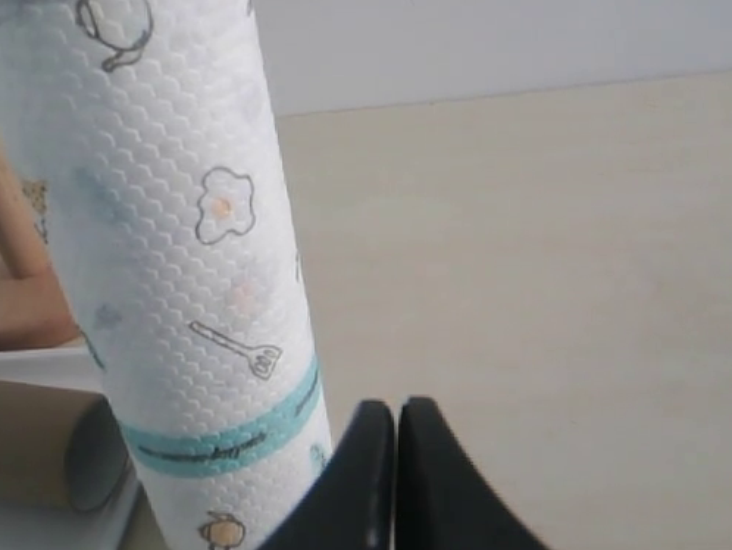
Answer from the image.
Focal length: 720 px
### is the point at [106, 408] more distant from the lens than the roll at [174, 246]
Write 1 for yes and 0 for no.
1

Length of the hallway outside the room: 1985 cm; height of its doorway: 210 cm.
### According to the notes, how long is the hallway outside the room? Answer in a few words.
1985 cm

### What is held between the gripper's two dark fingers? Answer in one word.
Nothing

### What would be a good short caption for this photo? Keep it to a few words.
Patterned paper towel roll near a gripper

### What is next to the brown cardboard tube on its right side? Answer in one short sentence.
A white patterned paper towel roll is next to the tube.

